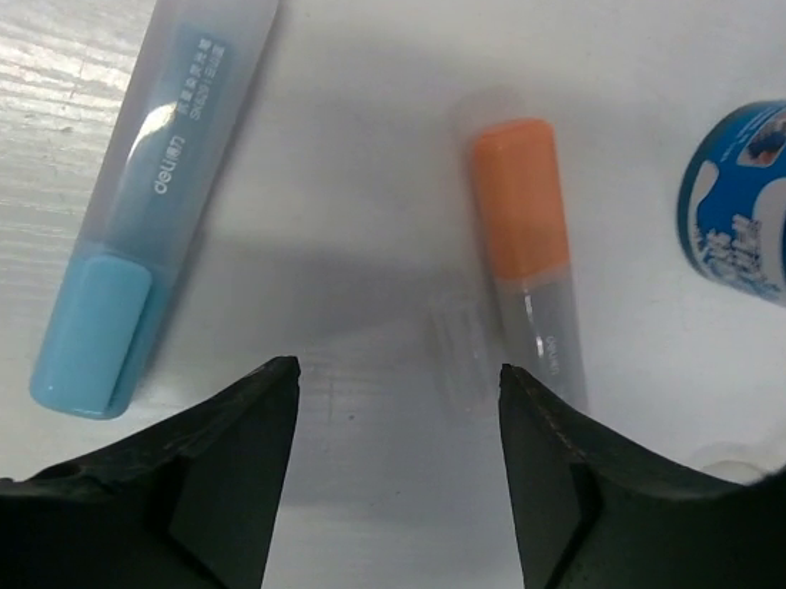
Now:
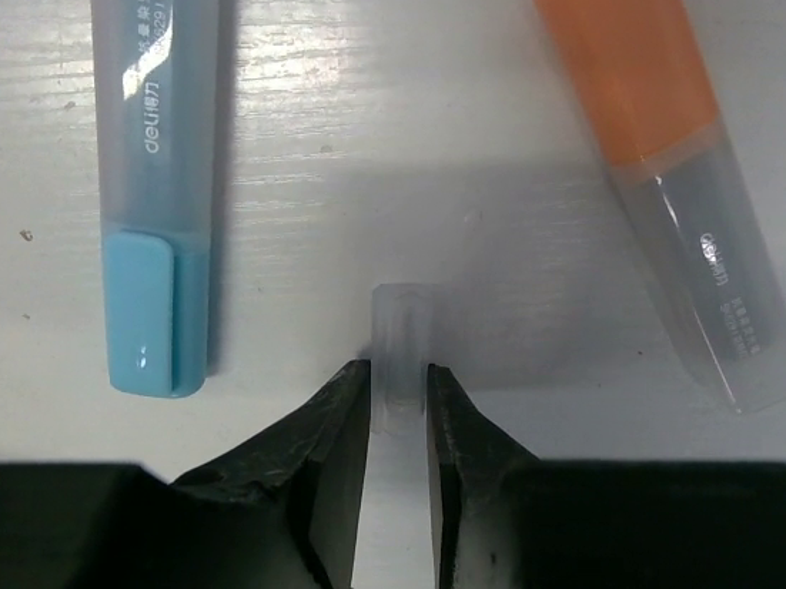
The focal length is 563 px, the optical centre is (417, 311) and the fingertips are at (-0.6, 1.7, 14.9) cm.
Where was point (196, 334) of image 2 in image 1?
[142, 359]
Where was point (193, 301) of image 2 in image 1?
[150, 328]
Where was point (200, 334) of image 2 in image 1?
[141, 360]
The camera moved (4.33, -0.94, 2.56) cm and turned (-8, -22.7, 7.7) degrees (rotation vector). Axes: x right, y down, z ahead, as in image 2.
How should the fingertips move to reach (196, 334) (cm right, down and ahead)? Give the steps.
In image 1: (142, 359)
Lens distortion: small
Without the rotation = (142, 359) rotated by (8, 22.7, -7.7) degrees = (387, 297)
Disparity in x = 387 - 196 = 191 px
Pixels from centre = 387 - 417 = -30 px
Depth = (focal length * move right - pixels from centre * move ahead) / disparity = (563 * 4.33 - (-30) * 2.56) / 191 = (2437.79 - (-76.8)) / 191 = 2514.59 / 191 = 13.2 cm
Right of the camera = (x - centre x) * depth / focal length = (196 - 417) * 13.2 / 563 = -5.2 cm
Down from the camera = (y - centre y) * depth / focal length = (334 - 311) * 13.2 / 563 = 0.5 cm
From the fingertips = (right, down, depth) - fingertips = (-5.2, 0.5, 13.2) - (-0.6, 1.7, 14.9) = (-4.6, -1.2, -1.7) cm
If I closed now, would that point be between the fingertips? no
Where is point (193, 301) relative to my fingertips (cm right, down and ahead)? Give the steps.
In image 1: (150, 328)
Lens distortion: small
Without the rotation = (150, 328) rotated by (8, 22.7, -7.7) degrees = (389, 269)
Disparity in x = 389 - 193 = 196 px
Pixels from centre = 389 - 417 = -28 px
Depth = (focal length * move right - pixels from centre * move ahead) / disparity = (563 * 4.33 - (-28) * 2.56) / 196 = (2437.79 - (-71.68)) / 196 = 2509.47 / 196 = 12.8 cm
Right of the camera = (x - centre x) * depth / focal length = (193 - 417) * 12.8 / 563 = -5.1 cm
Down from the camera = (y - centre y) * depth / focal length = (301 - 311) * 12.8 / 563 = -0.2 cm
From the fingertips = (right, down, depth) - fingertips = (-5.1, -0.2, 12.8) - (-0.6, 1.7, 14.9) = (-4.5, -1.9, -2.1) cm
If I closed now, would that point be between the fingertips? no
